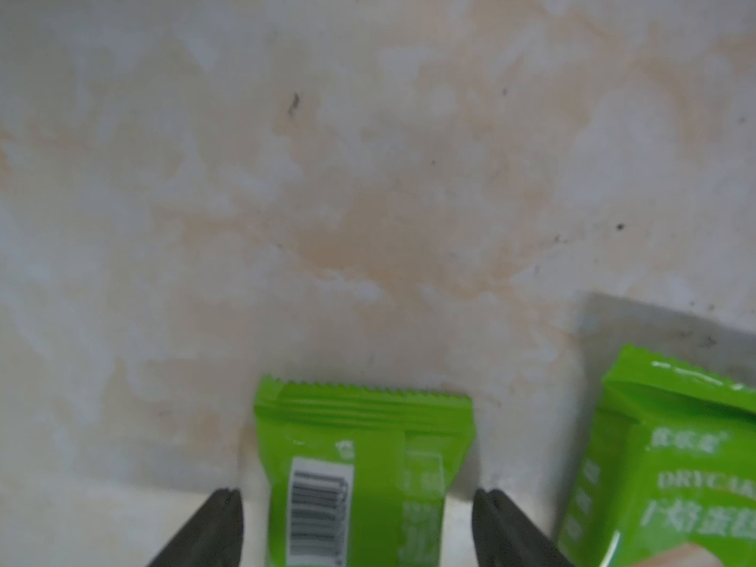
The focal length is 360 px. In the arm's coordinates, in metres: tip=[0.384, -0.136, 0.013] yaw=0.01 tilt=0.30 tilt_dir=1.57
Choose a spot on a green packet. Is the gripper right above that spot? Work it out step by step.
Green packet: at (361, 452)
Where the gripper would land: (340, 489)
Offset right in the image ≈ 0.005 m
Offset up in the image ≈ 0.017 m
Image right, in the arm's axes = (cos(yaw), sin(yaw)) = (cos(0.01), sin(0.01)) = (1.000, 0.010)
Image up, in the arm's axes = (-sin(yaw), cos(yaw)) = (-0.010, 1.000)
Move = offset right × image right + offset up × image up = 0.005 × (1.000, 0.010) + 0.017 × (-0.010, 1.000) = (0.005, 0.017) m
Target = tip + move = (0.384, -0.136) + (0.005, 0.017) = (0.389, -0.119) m
Length of the move = √(0.005² + 0.017²) = 0.018 m
Lined up (within 0.02 m)? 0.018 < 0.02, so yes
